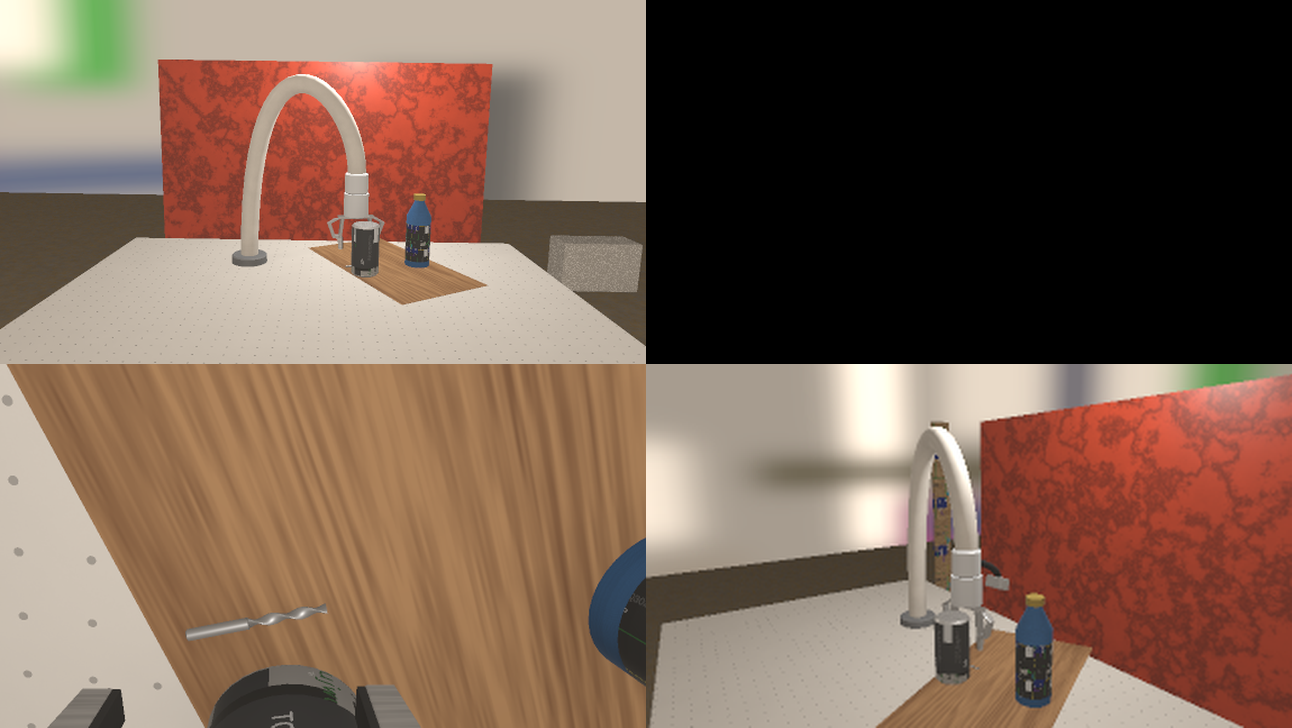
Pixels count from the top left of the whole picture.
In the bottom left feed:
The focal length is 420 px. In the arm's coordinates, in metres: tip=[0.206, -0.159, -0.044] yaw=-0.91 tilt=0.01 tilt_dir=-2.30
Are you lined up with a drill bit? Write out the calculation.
Drill bit: at (250, 622)
Where the gripper would land: (249, 628)
Error right in the picture: about 0.000 m
Error up in the picture: about 0.002 m
Picture right, in the arm's axes = (cos(yaw), sin(yaw)) = (cos(-0.91), sin(-0.91)) = (0.614, -0.790)
Picture up, in the arm's axes = (-sin(yaw), cos(yaw)) = (0.790, 0.614)
Move = error right * picture right + error up * picture up = 0.000 * (0.614, -0.790) + 0.002 * (0.790, 0.614) = (0.002, 0.001) m
Goal = tip + move = (0.206, -0.159) + (0.002, 0.001) = (0.208, -0.158) m
Distance to move = sqrt(0.002^2 + 0.001^2) = 0.002 m
Lined up (within 0.02 m)? 0.002 < 0.02, so yes
